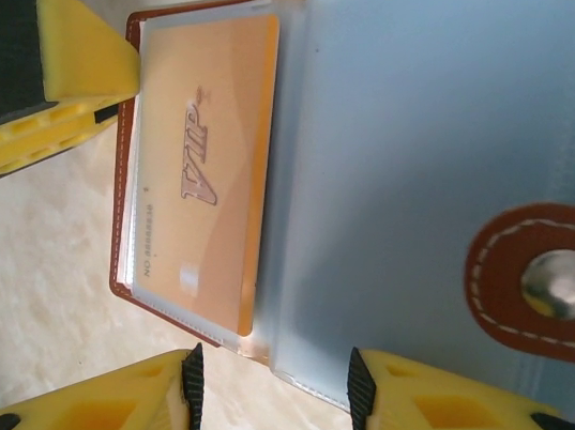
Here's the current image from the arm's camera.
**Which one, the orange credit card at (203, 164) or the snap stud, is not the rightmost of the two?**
The orange credit card

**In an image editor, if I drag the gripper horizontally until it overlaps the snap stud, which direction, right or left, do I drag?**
Right

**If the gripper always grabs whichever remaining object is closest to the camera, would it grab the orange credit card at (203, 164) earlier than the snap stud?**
No

